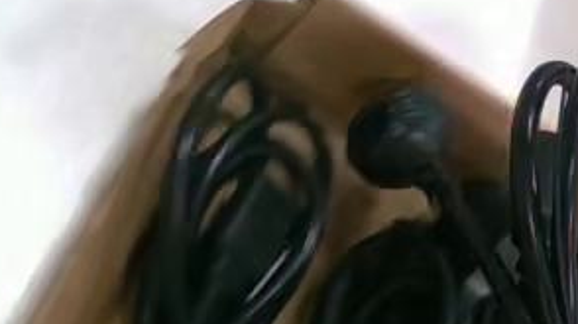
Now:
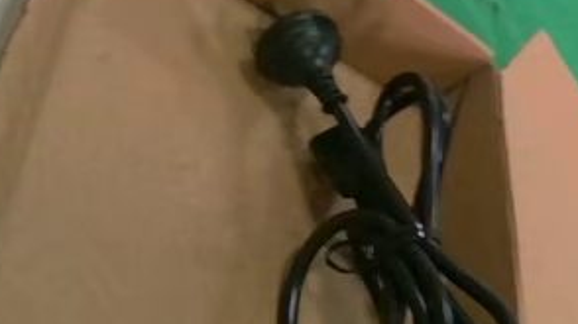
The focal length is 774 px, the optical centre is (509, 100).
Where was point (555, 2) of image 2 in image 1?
out of view
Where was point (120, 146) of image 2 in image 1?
out of view
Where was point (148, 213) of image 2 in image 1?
out of view
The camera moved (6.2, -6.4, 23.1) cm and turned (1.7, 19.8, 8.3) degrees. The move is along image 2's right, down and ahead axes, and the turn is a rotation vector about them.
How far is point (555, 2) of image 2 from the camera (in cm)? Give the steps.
In image 1: out of view, so can't triangulate
Depth by eye: about 63.9 cm
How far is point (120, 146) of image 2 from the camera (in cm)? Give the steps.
In image 1: out of view, so can't triangulate
Depth by eye: about 26.2 cm
